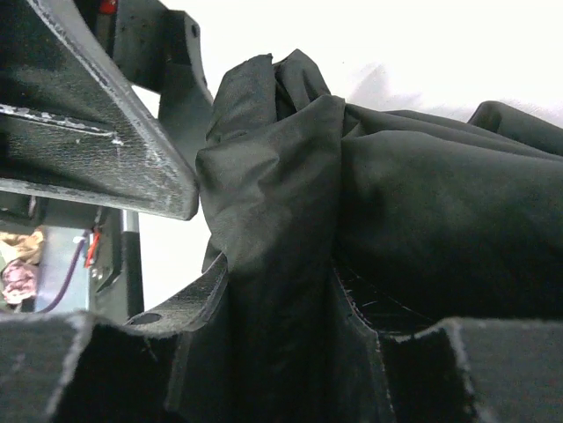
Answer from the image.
1. What's the distance from my viewpoint to the spot at pixel (193, 265)? [centimetres]
about 24.7 centimeters
2. Based on this photo, what's the distance between the spot at pixel (10, 262) and the spot at pixel (193, 265)? [centimetres]
about 67.4 centimeters
3. Which of the spot at pixel (389, 137) or the spot at pixel (177, 51) is the shorter distance from the camera?
the spot at pixel (389, 137)
4. Measure how far the spot at pixel (389, 137) and the spot at pixel (177, 51) are from each other. [centimetres]
about 14.4 centimeters
5. Which lies at the greater depth: the spot at pixel (234, 17) or the spot at pixel (336, 70)?
the spot at pixel (234, 17)
